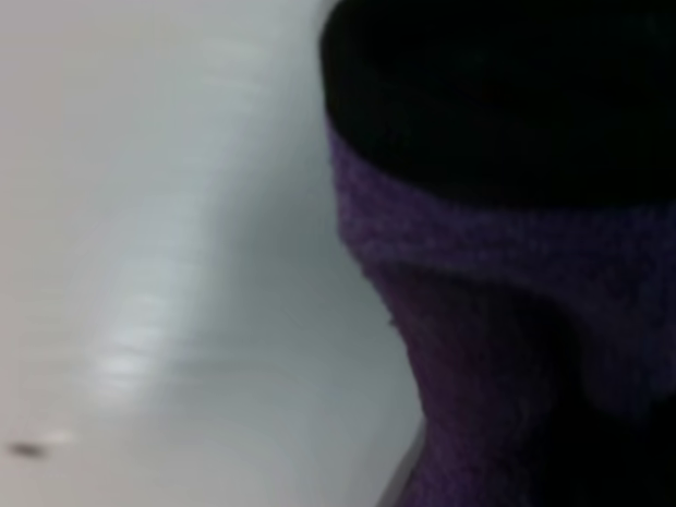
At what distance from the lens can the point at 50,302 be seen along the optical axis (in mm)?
101

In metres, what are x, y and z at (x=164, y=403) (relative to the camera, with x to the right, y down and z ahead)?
(-0.029, 0.025, 0.111)

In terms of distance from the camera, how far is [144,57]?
86 mm

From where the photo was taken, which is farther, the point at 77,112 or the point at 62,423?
the point at 62,423

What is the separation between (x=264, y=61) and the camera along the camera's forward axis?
8.8 centimetres

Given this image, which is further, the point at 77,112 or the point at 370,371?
the point at 370,371

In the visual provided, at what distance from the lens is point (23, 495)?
11.8cm

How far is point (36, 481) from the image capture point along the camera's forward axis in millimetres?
117

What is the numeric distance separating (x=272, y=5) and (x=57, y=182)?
38mm

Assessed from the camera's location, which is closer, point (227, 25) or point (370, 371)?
point (227, 25)

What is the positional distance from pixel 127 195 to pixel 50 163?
11mm

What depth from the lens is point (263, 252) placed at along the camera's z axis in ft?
0.328

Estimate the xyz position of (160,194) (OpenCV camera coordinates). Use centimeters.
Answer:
(-2.5, -0.8, 9.5)

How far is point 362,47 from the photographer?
0.278ft

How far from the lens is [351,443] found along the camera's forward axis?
0.118 m

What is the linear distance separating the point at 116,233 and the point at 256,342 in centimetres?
2.8

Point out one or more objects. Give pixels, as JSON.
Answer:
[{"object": "rag", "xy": [484, 316]}]

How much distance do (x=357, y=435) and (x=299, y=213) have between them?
0.144 ft
